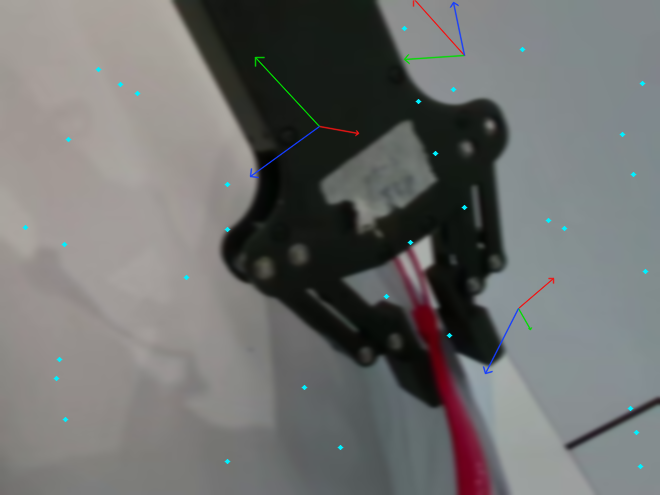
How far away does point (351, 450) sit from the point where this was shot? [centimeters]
31.5

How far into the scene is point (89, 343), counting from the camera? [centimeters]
27.0

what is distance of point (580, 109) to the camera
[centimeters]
41.1

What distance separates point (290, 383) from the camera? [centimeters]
31.8

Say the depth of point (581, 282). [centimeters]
41.8

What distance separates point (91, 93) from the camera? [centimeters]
36.1

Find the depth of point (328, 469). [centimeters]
30.1

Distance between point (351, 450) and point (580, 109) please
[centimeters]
26.3

